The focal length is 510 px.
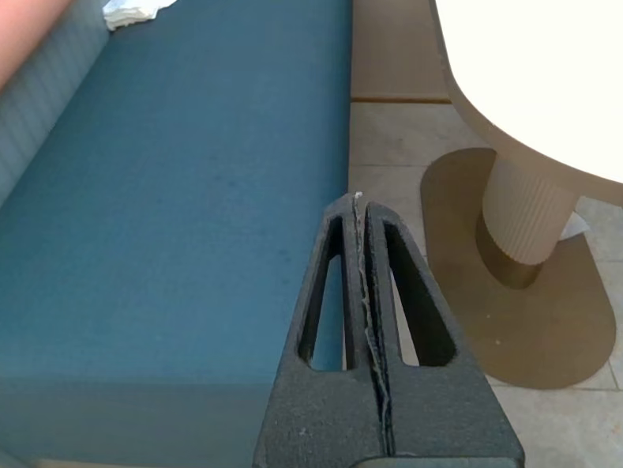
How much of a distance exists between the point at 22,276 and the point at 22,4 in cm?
37.8

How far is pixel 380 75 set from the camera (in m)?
1.705

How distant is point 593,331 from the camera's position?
1144mm

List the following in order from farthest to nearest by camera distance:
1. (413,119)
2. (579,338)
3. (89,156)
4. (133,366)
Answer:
(413,119), (579,338), (89,156), (133,366)

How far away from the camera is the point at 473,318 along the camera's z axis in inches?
46.02

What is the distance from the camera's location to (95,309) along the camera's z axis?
62.0cm

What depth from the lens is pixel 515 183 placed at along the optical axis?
104.1cm

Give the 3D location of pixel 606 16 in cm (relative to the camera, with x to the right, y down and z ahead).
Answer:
(28.1, -20.8, 49.5)

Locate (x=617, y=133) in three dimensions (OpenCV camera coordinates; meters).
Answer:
(0.218, -0.072, 0.368)

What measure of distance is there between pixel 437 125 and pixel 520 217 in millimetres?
669

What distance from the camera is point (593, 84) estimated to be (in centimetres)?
41.1

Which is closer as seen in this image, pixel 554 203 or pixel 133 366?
pixel 133 366

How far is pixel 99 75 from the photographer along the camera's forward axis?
98.4cm

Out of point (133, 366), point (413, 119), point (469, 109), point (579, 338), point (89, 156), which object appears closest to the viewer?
point (469, 109)

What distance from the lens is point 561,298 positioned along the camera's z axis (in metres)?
1.202

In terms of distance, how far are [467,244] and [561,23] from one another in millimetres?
874

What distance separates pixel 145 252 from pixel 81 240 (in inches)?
3.79

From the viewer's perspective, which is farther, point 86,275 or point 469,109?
point 86,275

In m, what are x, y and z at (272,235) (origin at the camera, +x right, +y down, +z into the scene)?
(-0.051, 0.002, 0.689)

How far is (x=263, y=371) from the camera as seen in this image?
55.9 cm

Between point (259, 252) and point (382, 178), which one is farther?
point (382, 178)

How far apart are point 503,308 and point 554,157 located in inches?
35.64

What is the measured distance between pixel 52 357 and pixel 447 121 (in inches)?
55.34
